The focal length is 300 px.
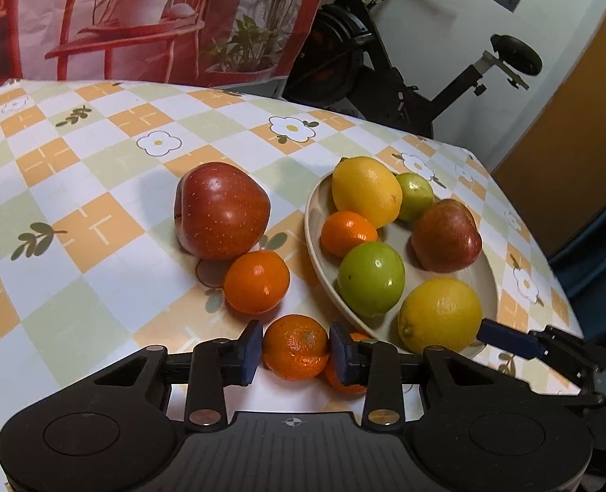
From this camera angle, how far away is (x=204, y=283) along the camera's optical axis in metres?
0.186

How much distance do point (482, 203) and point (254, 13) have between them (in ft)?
2.909

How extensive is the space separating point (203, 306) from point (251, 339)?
0.235 ft

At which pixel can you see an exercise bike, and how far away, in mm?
(382, 80), 1056 mm

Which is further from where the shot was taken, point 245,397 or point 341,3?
point 341,3

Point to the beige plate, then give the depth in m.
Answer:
(489, 278), 0.255 m

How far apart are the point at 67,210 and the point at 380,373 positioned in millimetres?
231

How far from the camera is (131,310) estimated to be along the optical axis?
15.8 centimetres

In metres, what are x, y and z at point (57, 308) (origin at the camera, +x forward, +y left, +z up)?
(0.137, 0.149, -0.037)

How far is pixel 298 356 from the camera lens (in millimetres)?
139

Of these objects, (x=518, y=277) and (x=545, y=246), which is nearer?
(x=518, y=277)

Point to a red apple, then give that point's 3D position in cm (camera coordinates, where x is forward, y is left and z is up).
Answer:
(221, 211), at (15.8, 4.4, 1.9)

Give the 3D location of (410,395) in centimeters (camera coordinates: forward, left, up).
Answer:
(18.2, -7.6, -10.3)

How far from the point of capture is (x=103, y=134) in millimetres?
236

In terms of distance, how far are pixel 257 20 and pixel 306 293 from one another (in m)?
0.992

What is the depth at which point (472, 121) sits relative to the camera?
114.2cm

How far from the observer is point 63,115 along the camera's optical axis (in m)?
0.233

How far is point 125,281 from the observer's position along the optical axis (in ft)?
0.545

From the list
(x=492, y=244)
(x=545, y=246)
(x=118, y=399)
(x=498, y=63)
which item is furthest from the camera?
(x=498, y=63)

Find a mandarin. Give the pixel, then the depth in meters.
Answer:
(257, 281), 0.167 meters

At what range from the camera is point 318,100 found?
1.256 m
